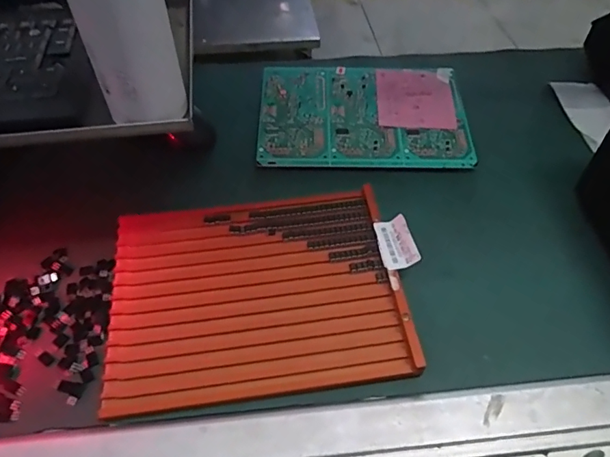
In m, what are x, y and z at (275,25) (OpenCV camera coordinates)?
(-0.112, -0.779, 1.867)

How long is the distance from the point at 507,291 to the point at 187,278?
0.912ft

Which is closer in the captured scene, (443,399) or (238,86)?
(443,399)

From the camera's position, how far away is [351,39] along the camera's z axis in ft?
5.668

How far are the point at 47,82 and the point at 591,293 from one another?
1.496 feet

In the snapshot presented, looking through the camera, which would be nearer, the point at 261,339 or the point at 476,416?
the point at 476,416

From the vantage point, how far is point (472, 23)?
6.307 ft

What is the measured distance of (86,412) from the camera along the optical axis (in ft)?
1.155

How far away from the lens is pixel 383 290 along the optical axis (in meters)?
0.406

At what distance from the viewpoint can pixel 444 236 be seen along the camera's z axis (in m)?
0.431

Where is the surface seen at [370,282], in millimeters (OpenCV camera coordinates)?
(56, 45, 410)

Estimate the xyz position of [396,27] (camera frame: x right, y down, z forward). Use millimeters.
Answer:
(354, -776, 1873)

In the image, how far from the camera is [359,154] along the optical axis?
498 mm

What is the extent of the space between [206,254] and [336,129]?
19.5 cm

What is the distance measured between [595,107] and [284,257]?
0.407 metres

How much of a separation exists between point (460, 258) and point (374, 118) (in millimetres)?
184

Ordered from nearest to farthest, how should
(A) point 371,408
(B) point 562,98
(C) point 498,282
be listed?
(A) point 371,408 → (C) point 498,282 → (B) point 562,98

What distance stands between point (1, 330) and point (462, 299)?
379mm

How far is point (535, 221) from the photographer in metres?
0.456

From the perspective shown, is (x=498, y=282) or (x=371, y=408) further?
(x=498, y=282)

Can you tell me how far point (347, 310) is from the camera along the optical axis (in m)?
0.399

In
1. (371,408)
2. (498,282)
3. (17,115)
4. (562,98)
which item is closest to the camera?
(17,115)

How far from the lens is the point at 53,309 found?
399mm
